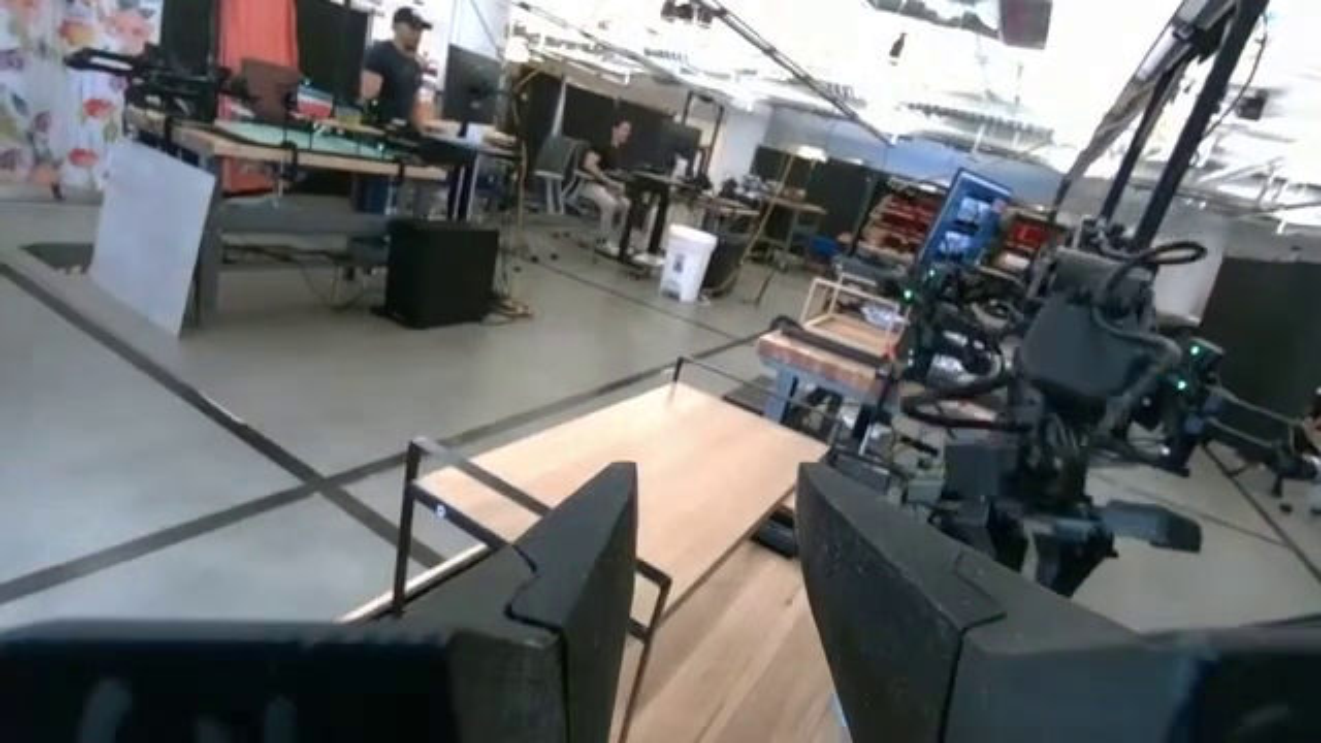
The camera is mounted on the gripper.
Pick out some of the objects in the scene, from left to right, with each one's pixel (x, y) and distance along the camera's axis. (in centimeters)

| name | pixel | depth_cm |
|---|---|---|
| white board | [155, 207] | 297.6 |
| wooden desk | [203, 141] | 279.4 |
| black box | [438, 273] | 366.7 |
| black computer monitor | [471, 87] | 426.3 |
| black computer monitor | [675, 139] | 519.9 |
| white bucket | [688, 250] | 519.3 |
| wooden desk | [711, 471] | 59.3 |
| wooden desk | [744, 659] | 59.3 |
| wooden desk | [795, 364] | 184.8 |

